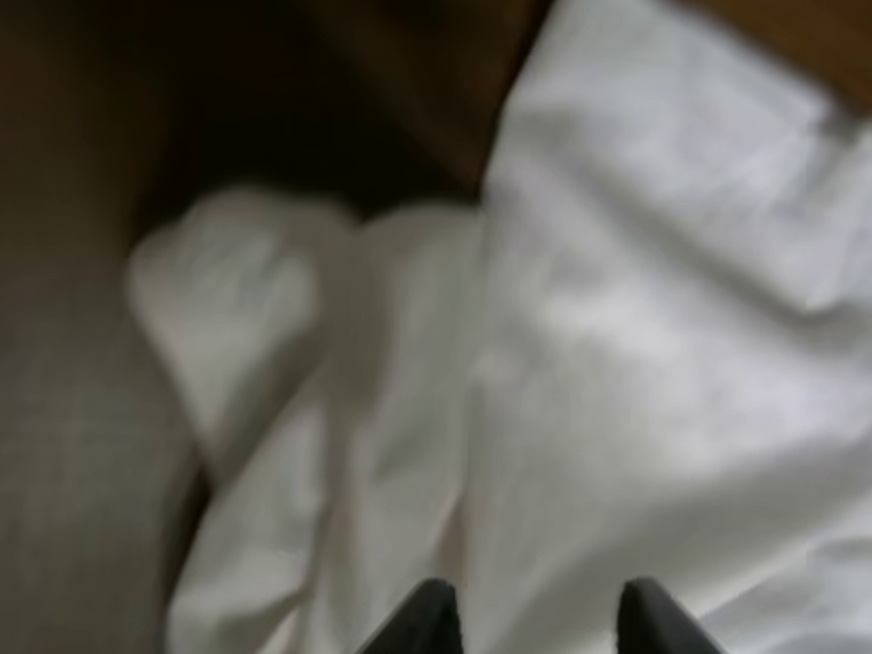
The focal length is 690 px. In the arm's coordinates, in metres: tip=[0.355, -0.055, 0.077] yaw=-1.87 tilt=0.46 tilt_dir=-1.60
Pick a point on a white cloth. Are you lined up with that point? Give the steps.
White cloth: pixel (655, 379)
Going straight down, the gripper lands at: (396, 414)
Offset right in the image ≈ 0.075 m
Offset up in the image ≈ -0.005 m (as if seen from straight overhead; perspective puts the point's pixel above the landing spot)
Image right, in the arm's axes = (cos(yaw), sin(yaw)) = (cos(-1.87), sin(-1.87)) = (-0.295, -0.956)
Image up, in the arm's axes = (-sin(yaw), cos(yaw)) = (0.956, -0.295)
Move = offset right × image right + offset up × image up = 0.075 × (-0.295, -0.956) + (-0.005) × (0.956, -0.295) = (-0.027, -0.070) m
Target = tip + move = (0.355, -0.055) + (-0.027, -0.070) = (0.328, -0.125) m
Length of the move = √((-0.027)² + (-0.070)²) = 0.075 m
Lined up (within 0.02 m)? 0.075 ≥ 0.02, so no
